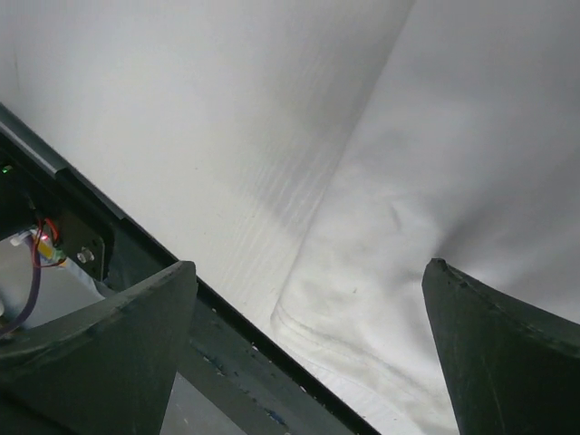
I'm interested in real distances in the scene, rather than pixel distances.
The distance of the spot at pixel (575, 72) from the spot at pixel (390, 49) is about fifty-five millimetres.
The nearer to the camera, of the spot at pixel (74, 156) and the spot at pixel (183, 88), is the spot at pixel (183, 88).
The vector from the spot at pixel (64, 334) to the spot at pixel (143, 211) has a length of one hundred ninety-two millimetres.
